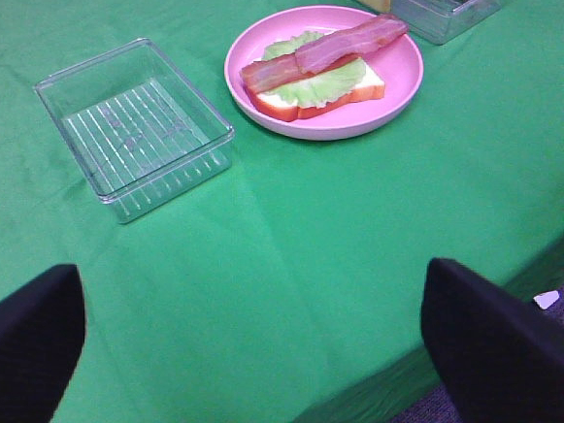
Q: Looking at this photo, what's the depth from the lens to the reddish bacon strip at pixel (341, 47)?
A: 21 in.
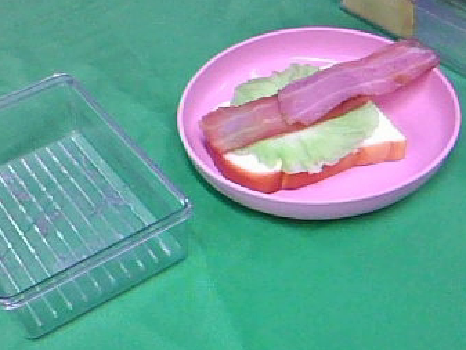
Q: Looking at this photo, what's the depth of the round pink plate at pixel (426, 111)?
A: 21 in.
